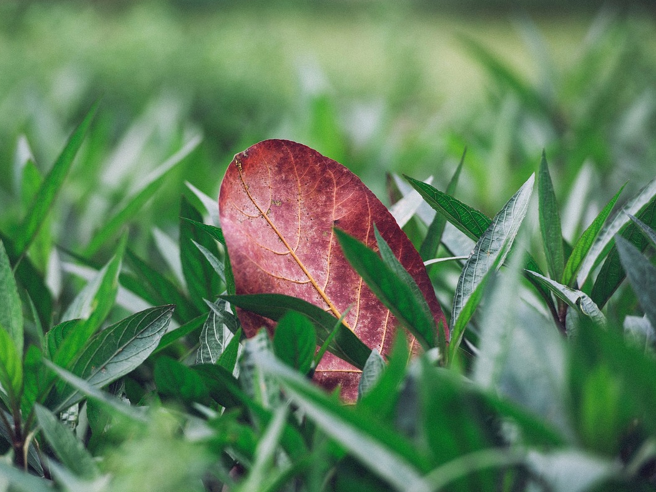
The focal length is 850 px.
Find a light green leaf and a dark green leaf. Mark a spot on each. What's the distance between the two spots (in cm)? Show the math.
Light green leaf: pixel (486, 260), depth: about 26.8 cm
Dark green leaf: pixel (50, 188), depth: about 33.8 cm
Difference across the image: about 15.7 cm
Depth difference = 33.8 - 26.8 = 7.0 cm
Total distance = sqrt(difference across the image^2 + depth difference^2) = sqrt(15.7^2 + 7.0^2) = 17.2 cm
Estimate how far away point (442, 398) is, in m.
0.202
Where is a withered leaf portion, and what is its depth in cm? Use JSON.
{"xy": [308, 248], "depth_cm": 27.7}
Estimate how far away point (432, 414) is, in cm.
20.3
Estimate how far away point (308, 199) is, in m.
0.277
